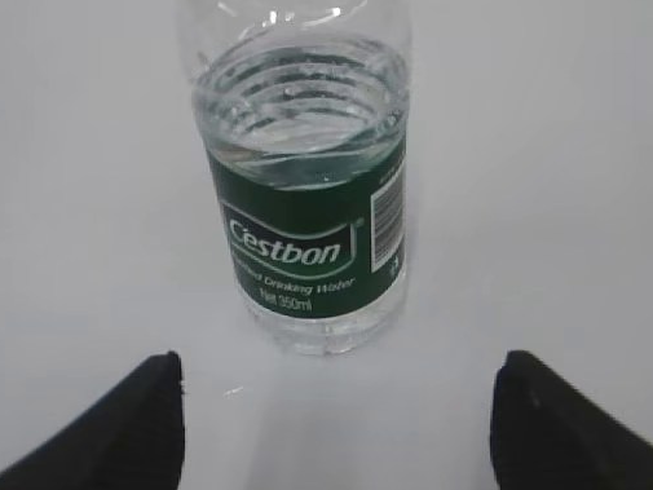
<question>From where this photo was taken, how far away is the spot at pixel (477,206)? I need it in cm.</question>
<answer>26.1 cm</answer>
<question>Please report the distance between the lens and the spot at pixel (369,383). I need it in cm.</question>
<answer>20.7 cm</answer>
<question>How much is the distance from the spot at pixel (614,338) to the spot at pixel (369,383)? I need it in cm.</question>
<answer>8.3 cm</answer>
